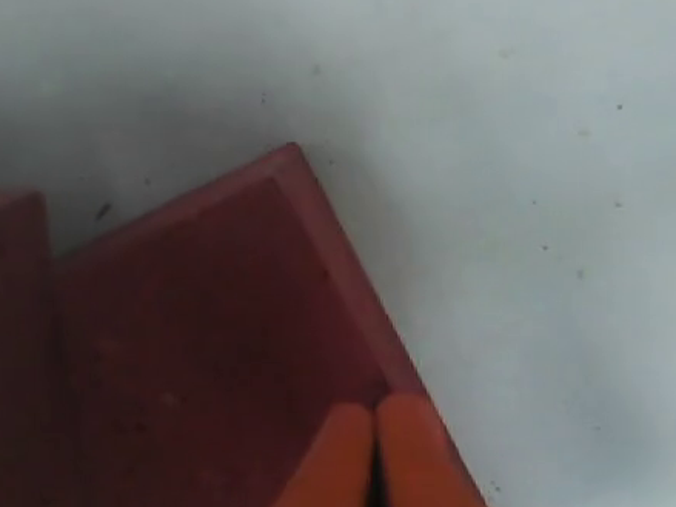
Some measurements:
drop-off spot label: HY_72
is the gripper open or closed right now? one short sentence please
the gripper looks closed or almost closed, with only a thin gap between its orange fingers.

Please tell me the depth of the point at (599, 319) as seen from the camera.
7.3 in

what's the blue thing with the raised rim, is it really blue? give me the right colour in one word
red

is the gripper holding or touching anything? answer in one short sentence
it doesn't seem to be holding anything, though i can't tell if the tips are touching the surface below them.

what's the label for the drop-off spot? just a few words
it's HY_72

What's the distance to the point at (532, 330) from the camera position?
7.3 in

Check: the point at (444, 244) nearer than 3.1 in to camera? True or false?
false

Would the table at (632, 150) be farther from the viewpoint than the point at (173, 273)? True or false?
true

